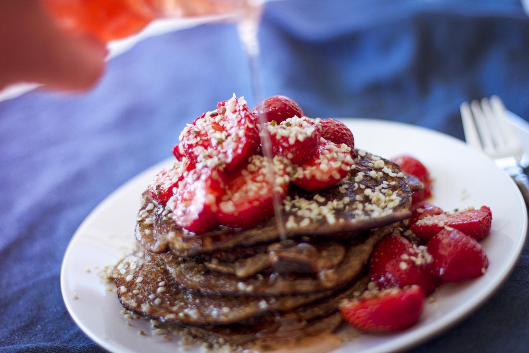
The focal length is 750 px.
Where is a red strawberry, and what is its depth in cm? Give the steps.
Position in the image: (385, 310)
Edges: (344, 317), (423, 304)
Apparent size = √((423 − 344)² + (317 − 304)²) = 80 px
Real size ≈ 3.0 cm
Distance from the camera = focal length × real size ÷ apparent size = 750 × 3.0 ÷ 80 = 28.1 cm
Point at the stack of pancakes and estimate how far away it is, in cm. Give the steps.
Position in the image: (264, 261)
Edges: (125, 306), (408, 215)
Apparent size = √((408 − 125)² + (306 − 215)²) = 297 px
Real size ≈ 12.0 cm
Distance from the camera = focal length × real size ÷ apparent size = 750 × 12.0 ÷ 297 = 30.3 cm
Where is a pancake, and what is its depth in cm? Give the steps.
Position in the image: (300, 212)
Edges: (139, 242), (418, 187)
Apparent size = √((418 − 139)² + (242 − 187)²) = 284 px
Real size ≈ 11.6 cm
Distance from the camera = focal length × real size ÷ apparent size = 750 × 11.6 ÷ 284 = 30.6 cm
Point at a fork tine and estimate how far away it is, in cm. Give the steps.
Position in the image: (504, 123)
Edges: (492, 96), (514, 148)
Apparent size = √((514 − 492)² + (148 − 96)²) = 56 px
Real size ≈ 3.1 cm
Distance from the camera = focal length × real size ÷ apparent size = 750 × 3.1 ÷ 56 = 41.5 cm
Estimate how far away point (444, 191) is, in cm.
36.2
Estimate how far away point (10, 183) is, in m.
0.493
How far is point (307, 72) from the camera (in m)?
0.540
